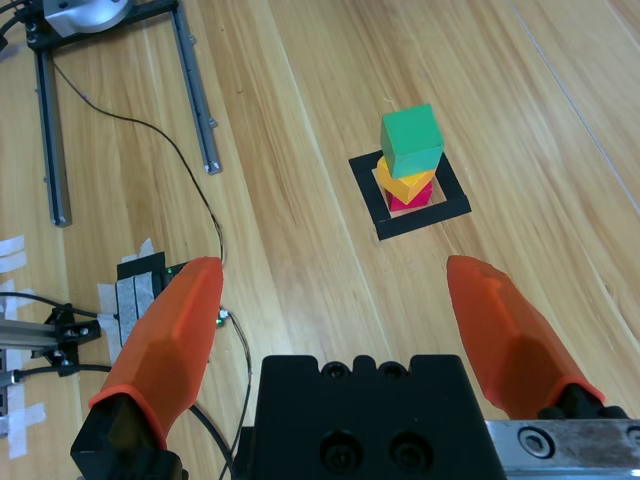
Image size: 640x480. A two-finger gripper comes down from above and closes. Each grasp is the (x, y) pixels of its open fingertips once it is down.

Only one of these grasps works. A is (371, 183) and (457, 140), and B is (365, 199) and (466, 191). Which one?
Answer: A

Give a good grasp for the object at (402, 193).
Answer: [[366, 140], [452, 155]]

